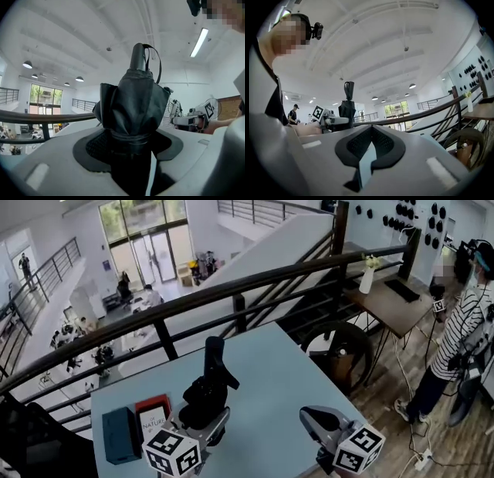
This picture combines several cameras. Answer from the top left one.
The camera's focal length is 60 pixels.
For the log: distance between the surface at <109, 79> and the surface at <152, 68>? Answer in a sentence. It comes to 2.70 meters.
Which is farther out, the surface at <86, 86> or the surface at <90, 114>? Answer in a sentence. The surface at <86, 86>, it's more distant.
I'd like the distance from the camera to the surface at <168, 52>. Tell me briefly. Approximately 2.11 meters.
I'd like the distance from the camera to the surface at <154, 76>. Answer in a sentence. The camera is 2.72 meters from the surface at <154, 76>.
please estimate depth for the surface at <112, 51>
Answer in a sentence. That's 2.90 meters.
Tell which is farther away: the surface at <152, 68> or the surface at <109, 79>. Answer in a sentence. It's the surface at <109, 79>.
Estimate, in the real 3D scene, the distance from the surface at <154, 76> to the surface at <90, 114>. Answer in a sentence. My estimate is 3.02 meters.
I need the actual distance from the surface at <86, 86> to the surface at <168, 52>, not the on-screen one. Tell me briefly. About 6.55 meters apart.
